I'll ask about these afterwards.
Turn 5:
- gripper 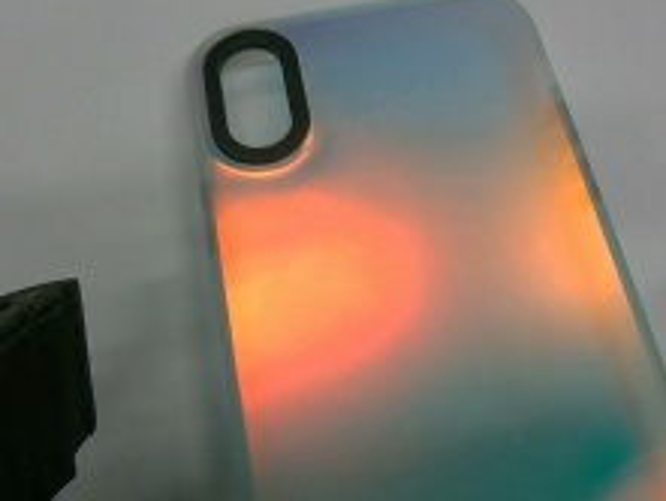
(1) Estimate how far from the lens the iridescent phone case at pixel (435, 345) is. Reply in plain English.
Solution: The distance from the camera to the iridescent phone case at pixel (435, 345) is 123mm.
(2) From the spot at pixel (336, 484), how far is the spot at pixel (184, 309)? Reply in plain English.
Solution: The vector from the spot at pixel (336, 484) to the spot at pixel (184, 309) has a length of 44mm.
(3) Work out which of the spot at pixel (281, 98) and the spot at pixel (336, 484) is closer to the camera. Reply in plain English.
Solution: From the camera's viewpoint, the closer of the spot at pixel (281, 98) and the spot at pixel (336, 484) is the spot at pixel (336, 484).
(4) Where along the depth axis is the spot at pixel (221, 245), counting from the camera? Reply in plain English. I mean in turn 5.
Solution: The z-distance from the camera to the spot at pixel (221, 245) is 131mm.
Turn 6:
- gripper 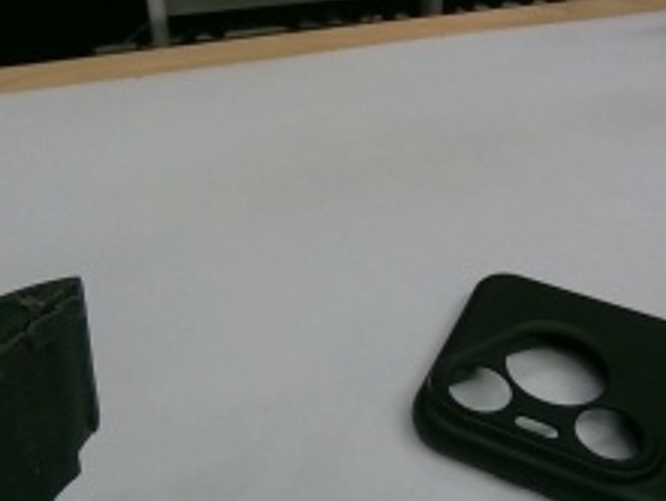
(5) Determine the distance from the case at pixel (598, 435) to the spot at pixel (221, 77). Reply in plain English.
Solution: The actual distance between the case at pixel (598, 435) and the spot at pixel (221, 77) is close to 296mm.
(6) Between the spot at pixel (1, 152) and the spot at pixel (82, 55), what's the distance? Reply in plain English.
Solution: The Euclidean distance from the spot at pixel (1, 152) to the spot at pixel (82, 55) measures 1461mm.
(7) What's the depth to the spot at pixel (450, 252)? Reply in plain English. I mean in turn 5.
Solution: The camera sees the spot at pixel (450, 252) at a depth of 130mm.
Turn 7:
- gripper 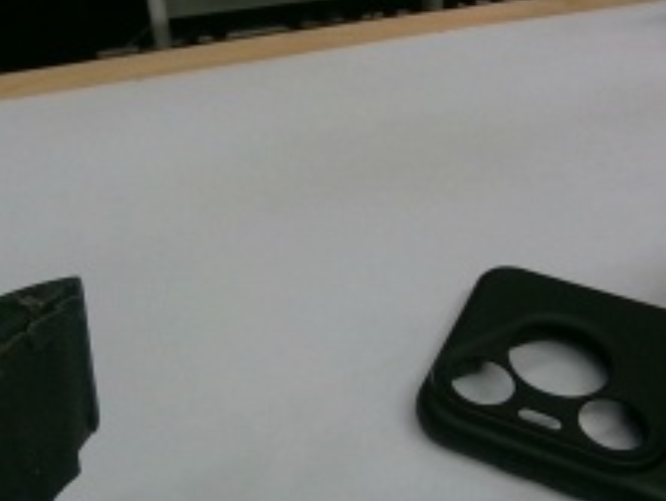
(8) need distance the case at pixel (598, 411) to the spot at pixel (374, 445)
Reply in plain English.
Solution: A straight line from the case at pixel (598, 411) to the spot at pixel (374, 445) would be 62mm long.
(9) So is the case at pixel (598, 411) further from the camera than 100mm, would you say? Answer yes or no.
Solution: Yes
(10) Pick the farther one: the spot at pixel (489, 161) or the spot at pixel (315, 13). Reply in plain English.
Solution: Of the spot at pixel (489, 161) and the spot at pixel (315, 13), the one farther from the camera is the spot at pixel (315, 13).
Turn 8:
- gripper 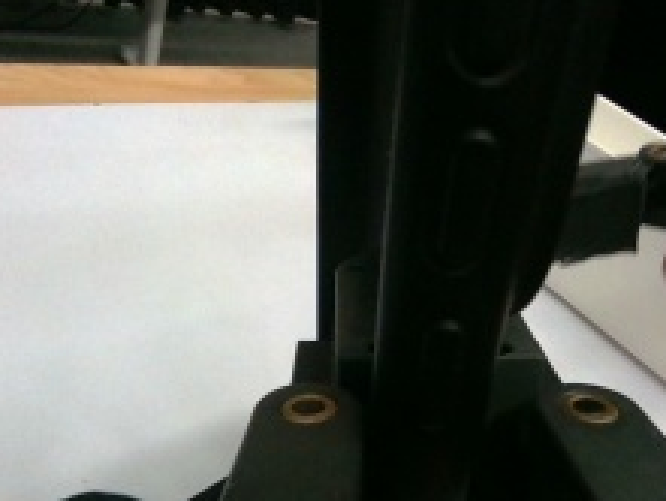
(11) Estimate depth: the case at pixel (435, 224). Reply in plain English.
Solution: The camera's distance to the case at pixel (435, 224) comes out to 59mm.
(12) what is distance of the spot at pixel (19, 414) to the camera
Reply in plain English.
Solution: The camera is separated from the spot at pixel (19, 414) by 234mm.
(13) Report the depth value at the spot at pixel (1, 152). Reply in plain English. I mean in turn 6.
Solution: Measured from the camera, the spot at pixel (1, 152) is 315mm away.
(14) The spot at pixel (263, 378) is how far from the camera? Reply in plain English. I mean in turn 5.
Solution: From the lens, the spot at pixel (263, 378) is about 120mm away.
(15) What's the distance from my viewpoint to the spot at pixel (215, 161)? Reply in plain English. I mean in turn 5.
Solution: The depth of the spot at pixel (215, 161) is 139mm.
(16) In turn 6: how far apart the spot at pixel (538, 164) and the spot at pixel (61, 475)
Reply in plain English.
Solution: The distance separating the spot at pixel (538, 164) and the spot at pixel (61, 475) is roughly 272mm.
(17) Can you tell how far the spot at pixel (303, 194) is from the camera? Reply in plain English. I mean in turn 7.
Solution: In camera coordinates, the spot at pixel (303, 194) has a depth of 286mm.
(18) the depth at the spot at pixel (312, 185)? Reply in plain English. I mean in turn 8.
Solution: The camera depth at the spot at pixel (312, 185) is 431mm.
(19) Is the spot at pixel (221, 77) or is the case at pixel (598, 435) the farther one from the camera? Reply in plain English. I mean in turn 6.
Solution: In terms of distance to the camera, between the spot at pixel (221, 77) and the case at pixel (598, 435) the larger belongs to the spot at pixel (221, 77).
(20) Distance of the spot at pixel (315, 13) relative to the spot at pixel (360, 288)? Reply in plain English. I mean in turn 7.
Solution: The Euclidean distance from the spot at pixel (360, 288) to the spot at pixel (315, 13) measures 1760mm.
